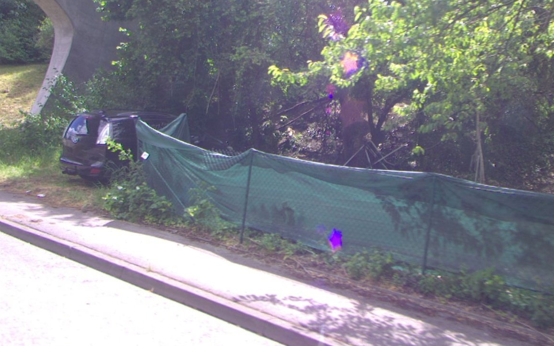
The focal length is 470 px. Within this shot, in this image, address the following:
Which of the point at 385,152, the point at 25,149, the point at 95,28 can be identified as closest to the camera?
the point at 25,149

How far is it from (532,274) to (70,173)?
9.27m

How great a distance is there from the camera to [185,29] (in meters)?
12.0

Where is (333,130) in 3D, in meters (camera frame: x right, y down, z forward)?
(2.24, -1.60, 18.29)

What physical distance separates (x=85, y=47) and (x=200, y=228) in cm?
1396

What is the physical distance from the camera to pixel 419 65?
6207 millimetres

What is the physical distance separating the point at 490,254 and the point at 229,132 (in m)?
12.7

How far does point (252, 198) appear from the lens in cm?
689

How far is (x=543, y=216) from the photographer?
4.52m

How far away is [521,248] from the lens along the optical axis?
486 centimetres

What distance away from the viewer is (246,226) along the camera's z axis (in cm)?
687

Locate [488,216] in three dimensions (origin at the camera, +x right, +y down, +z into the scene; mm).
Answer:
(2276, 452, 4863)

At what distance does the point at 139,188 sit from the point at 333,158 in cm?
885

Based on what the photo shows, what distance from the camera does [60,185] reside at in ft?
34.8

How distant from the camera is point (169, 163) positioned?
8.10 m

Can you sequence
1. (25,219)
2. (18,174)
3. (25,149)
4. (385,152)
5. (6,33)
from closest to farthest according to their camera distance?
(25,219), (18,174), (25,149), (385,152), (6,33)

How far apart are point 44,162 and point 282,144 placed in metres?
7.13

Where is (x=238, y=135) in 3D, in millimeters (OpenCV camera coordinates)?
(-1339, -1299, 16954)

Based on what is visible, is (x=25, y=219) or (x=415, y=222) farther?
(x=25, y=219)

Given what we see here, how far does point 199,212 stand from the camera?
702cm

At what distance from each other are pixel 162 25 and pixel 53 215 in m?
5.76

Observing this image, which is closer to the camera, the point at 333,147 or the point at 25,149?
the point at 25,149

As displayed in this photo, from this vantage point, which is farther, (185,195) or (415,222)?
(185,195)
